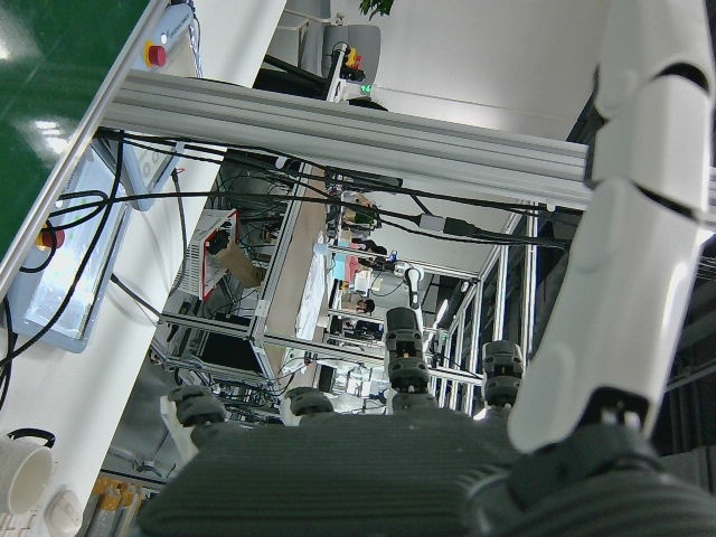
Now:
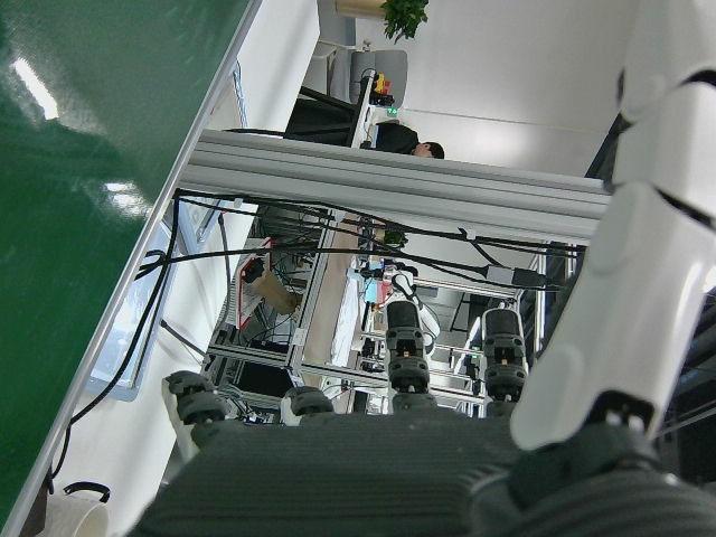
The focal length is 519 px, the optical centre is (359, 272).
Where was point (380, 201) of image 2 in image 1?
[321, 148]
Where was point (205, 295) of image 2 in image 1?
[160, 255]
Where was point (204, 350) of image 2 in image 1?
[159, 311]
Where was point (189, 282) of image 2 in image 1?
[142, 239]
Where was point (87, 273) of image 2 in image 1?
[6, 178]
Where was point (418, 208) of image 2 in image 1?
[358, 156]
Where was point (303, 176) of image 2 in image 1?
[246, 121]
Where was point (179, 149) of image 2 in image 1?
[109, 74]
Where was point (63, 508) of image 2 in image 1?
[5, 450]
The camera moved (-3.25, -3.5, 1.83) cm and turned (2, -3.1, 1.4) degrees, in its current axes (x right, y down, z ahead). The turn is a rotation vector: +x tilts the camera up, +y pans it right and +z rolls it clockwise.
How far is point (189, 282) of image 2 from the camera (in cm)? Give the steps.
Match in image 1: (142, 239)
Lens distortion: small
With the camera's turn undone = (142, 239) rotated by (-2, 3.1, -1.4) degrees = (174, 263)
Parallax in y = 263 - 282 = -19 px
Pixels from centre = 263 - 272 = -9 px
Depth = (focal length * move down - pixels from centre * move ahead) / parallax = (519 * (-3.5) - (-9) * 1.83) / (-19) = (-1816.5 - (-16.47)) / (-19) = -1800.03 / (-19) = 94.7 cm
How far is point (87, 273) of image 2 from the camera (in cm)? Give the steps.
Match in image 1: (6, 178)
Lens distortion: small
With the camera's turn undone = (6, 178) rotated by (-2, 3.1, -1.4) degrees = (46, 207)
Parallax in y = 207 - 273 = -66 px
Pixels from centre = 207 - 272 = -65 px
Depth = (focal length * move down - pixels from centre * move ahead) / parallax = (519 * (-3.5) - (-65) * 1.83) / (-66) = (-1816.5 - (-118.95)) / (-66) = -1697.55 / (-66) = 25.7 cm
